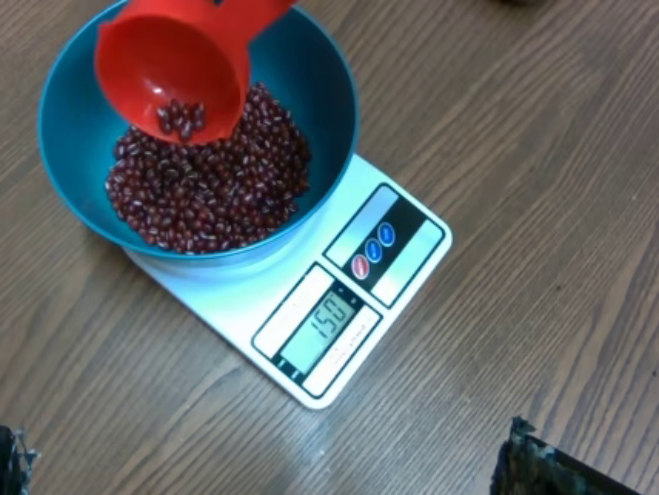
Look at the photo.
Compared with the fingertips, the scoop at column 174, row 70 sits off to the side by 0.038 metres to the left.
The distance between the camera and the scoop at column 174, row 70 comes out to 0.211 metres.
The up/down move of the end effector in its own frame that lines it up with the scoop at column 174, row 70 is 0.059 metres up.
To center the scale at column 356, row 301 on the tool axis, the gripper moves 0.057 metres to the right and 0.079 metres down.
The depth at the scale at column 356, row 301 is 0.316 metres.
